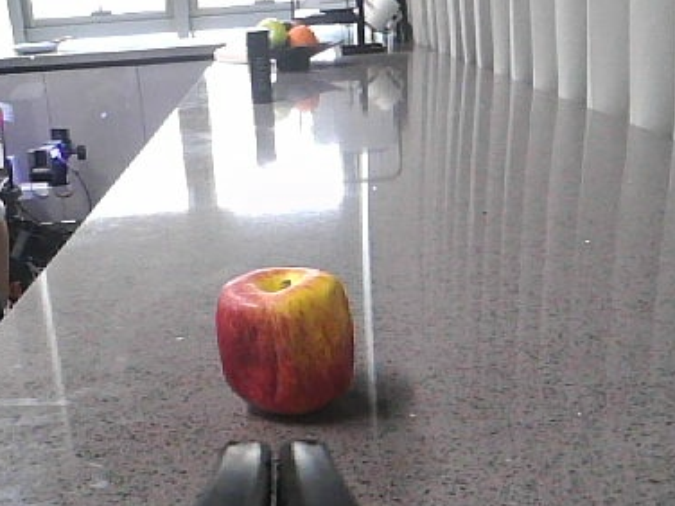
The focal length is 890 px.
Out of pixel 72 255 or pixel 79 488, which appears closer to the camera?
pixel 79 488

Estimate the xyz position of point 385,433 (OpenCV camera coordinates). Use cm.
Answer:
(2.2, 8.5, 41.4)

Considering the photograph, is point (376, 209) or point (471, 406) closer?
point (471, 406)

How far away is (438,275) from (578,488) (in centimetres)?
29.1

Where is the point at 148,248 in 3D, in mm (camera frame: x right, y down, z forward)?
(-165, -4, 764)

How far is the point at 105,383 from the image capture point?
0.487 metres

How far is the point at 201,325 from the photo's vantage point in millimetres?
568

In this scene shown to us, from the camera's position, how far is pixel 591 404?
436mm

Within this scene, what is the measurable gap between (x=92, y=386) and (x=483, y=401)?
0.212m

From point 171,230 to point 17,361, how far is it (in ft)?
1.017

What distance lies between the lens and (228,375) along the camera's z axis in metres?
0.433

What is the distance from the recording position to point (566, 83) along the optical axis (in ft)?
4.923

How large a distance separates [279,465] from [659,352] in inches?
16.56

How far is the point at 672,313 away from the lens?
21.61 inches

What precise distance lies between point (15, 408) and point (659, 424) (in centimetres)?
32.2

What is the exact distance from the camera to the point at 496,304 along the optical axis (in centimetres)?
58.0

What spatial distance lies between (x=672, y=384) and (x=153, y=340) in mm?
297

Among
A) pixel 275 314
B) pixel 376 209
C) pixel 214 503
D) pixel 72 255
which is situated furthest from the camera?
pixel 376 209

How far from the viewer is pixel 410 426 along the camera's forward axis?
1.375 ft

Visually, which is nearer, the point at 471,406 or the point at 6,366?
the point at 471,406

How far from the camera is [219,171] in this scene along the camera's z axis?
1.088m

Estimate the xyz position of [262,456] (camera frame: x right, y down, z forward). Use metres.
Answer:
(-0.010, 0.027, 0.114)

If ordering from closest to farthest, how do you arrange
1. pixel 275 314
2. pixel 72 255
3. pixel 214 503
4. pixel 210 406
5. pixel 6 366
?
pixel 214 503, pixel 275 314, pixel 210 406, pixel 6 366, pixel 72 255
